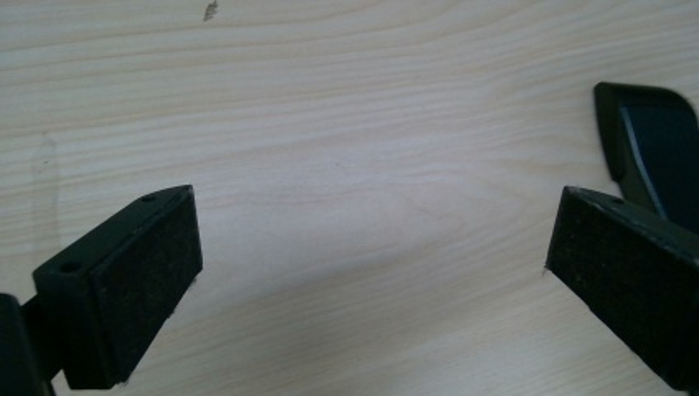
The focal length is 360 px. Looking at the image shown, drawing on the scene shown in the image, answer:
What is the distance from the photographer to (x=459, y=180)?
0.177m

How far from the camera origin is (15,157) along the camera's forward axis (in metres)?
0.152

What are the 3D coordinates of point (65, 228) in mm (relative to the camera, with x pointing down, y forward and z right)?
(12, 144, -116)

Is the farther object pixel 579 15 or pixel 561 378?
pixel 579 15

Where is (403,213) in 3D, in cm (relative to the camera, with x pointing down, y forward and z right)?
(0.7, 16.7, 2.5)

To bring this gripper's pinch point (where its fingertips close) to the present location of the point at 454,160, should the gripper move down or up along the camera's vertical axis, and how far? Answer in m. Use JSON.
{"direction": "up", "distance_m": 0.021}

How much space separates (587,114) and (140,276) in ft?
0.765

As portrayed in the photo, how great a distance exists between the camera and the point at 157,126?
16.7 cm

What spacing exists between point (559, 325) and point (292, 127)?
5.98 inches

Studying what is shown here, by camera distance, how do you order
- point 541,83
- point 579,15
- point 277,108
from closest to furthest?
point 277,108
point 541,83
point 579,15

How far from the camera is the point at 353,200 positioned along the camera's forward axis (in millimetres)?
166

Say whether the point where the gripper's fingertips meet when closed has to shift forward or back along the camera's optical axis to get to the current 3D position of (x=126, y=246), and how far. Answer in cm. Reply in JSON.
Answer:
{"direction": "back", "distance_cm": 4.6}

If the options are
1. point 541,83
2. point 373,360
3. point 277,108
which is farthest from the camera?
point 541,83

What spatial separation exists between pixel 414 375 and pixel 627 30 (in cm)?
26.2

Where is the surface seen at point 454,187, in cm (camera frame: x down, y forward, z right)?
(-0.5, 17.5, 5.1)

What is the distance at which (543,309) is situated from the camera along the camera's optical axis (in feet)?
0.517

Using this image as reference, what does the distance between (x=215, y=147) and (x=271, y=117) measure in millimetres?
31

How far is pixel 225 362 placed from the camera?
5.28 inches

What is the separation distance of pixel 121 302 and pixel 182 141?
0.118 metres

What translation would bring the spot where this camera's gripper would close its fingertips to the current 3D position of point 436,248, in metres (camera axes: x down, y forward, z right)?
(0.021, 0.051, 0.029)

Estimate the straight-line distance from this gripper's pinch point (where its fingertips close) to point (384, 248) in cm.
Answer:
5.2

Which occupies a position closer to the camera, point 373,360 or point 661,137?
point 373,360

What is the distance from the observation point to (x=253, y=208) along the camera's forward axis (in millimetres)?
158

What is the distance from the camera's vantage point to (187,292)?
14.1 cm

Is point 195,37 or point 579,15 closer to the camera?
point 195,37

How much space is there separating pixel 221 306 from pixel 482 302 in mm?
109

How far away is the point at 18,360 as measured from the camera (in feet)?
0.161
